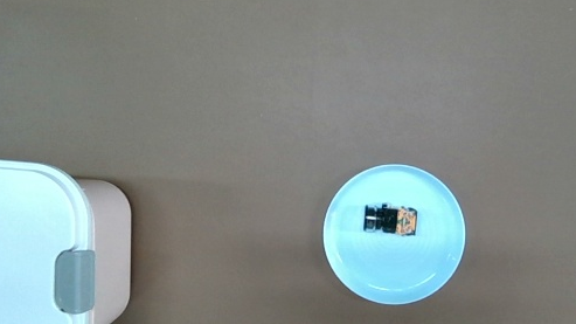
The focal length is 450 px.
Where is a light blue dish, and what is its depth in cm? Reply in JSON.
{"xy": [387, 268], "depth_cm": 61.0}
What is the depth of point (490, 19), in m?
0.588
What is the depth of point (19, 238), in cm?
46.7
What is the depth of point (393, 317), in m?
0.619
